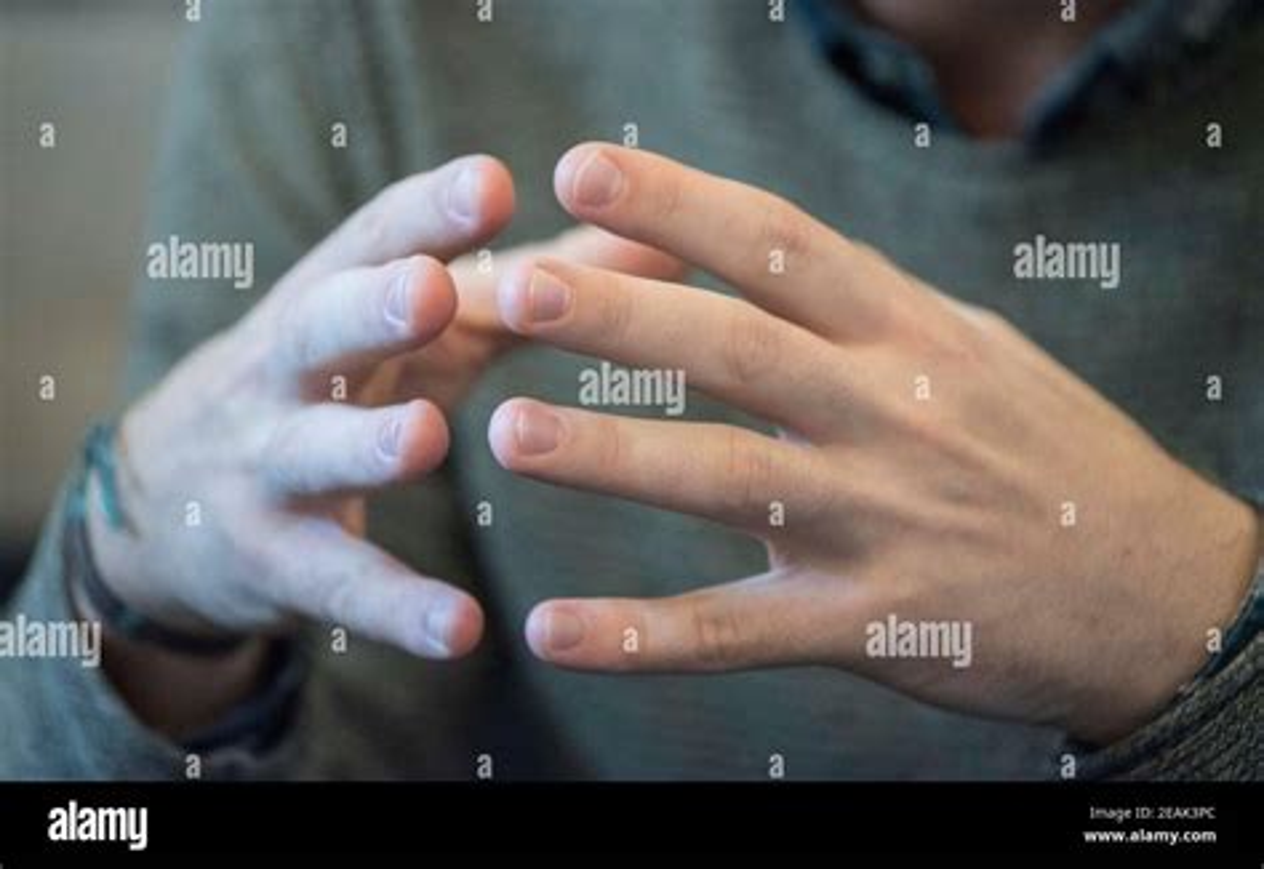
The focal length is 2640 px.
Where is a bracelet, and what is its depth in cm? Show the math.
Pixel: (89, 569)
Endpoints: (84, 443), (166, 649)
Span in the image = √((166 − 84)² + (649 − 443)²) = 222 px
Physical span ≈ 6.0 cm
Depth = focal length × physical span / span in the image = 2640 × 6.0 / 222 = 71.4 cm
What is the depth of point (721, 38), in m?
0.734
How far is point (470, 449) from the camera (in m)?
0.724
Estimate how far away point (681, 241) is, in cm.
66.3
